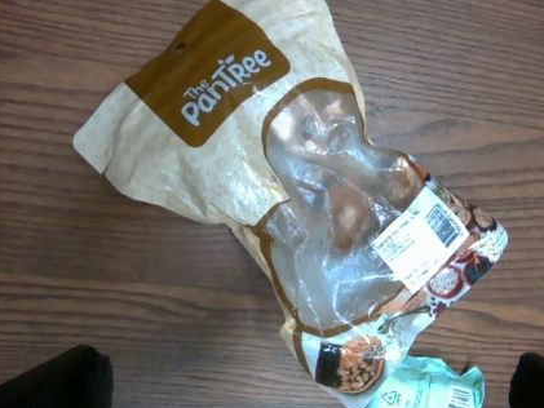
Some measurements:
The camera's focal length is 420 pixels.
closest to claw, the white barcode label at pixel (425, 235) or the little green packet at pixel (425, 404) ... white barcode label
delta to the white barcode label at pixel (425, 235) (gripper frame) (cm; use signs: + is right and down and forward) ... 6.6, 3.6, 13.5
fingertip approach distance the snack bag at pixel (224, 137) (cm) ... 12.6
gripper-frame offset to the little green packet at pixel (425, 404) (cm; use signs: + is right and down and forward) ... 7.3, 14.2, 11.2
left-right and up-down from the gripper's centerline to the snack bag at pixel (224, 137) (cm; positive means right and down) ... -3.9, -2.1
